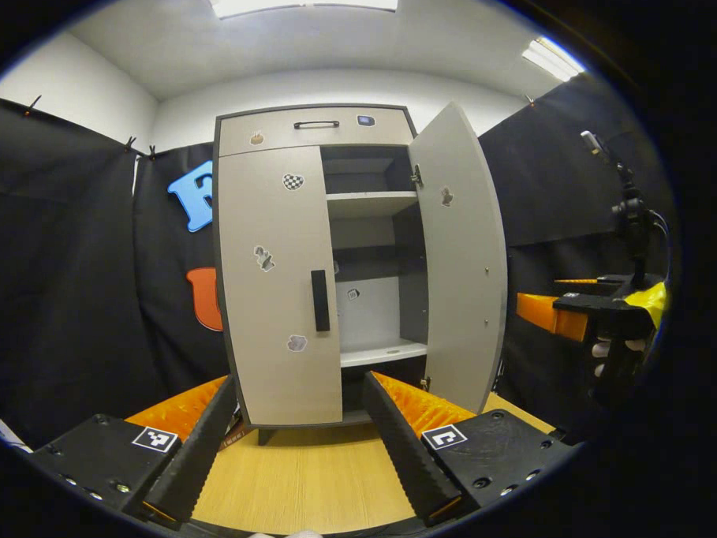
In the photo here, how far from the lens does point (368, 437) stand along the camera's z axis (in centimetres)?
67.3

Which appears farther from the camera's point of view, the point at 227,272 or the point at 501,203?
the point at 501,203

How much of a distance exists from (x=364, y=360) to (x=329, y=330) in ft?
0.504

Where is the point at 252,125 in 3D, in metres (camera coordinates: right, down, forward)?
(-0.245, -0.420, 0.502)

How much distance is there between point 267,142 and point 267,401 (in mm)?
735

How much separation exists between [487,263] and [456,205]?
13.8cm

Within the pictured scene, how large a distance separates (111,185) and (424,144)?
112.5 cm

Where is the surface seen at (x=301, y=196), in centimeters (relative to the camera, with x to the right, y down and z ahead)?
(-12.0, -18.4, 52.5)

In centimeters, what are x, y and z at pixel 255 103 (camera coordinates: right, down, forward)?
(-64.6, -134.3, 131.2)

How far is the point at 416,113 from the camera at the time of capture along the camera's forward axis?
1.500 meters

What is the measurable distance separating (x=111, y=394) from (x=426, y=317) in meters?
1.145

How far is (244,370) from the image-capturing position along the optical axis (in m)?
0.506

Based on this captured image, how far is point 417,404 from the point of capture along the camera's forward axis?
10.9cm

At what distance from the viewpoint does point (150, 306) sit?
0.782 metres

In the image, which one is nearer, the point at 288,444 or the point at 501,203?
the point at 288,444

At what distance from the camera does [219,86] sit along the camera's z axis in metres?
1.249

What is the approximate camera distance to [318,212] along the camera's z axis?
1.746 ft

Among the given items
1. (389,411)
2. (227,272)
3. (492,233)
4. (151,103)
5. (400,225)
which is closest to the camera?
(389,411)

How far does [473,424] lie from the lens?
7.6 centimetres

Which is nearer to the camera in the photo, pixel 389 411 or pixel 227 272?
pixel 389 411

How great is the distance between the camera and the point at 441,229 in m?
0.502

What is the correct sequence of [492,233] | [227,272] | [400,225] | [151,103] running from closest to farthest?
[492,233] → [227,272] → [400,225] → [151,103]

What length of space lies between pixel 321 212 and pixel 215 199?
0.244m
